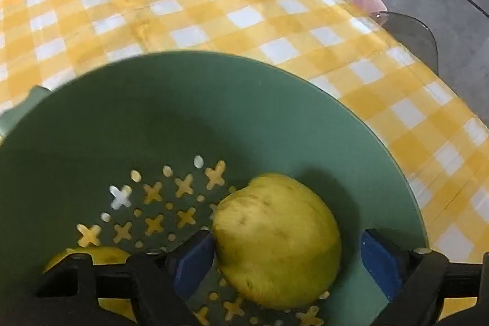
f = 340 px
what is distance between the green bowl near (140, 121) and the yellow fruit near (276, 234)
(Unit: centimeters) 9.8 centimetres.
the yellow fruit near (276, 234), width
(Unit: centimeters) 5.8 centimetres.
Looking at this photo, what's the depth of the yellow fruit near (276, 234)? (Unit: centimeters) 14.3 centimetres.
Range to the green bowl near (140, 121)? (Unit: centimeters) 17.4 centimetres.
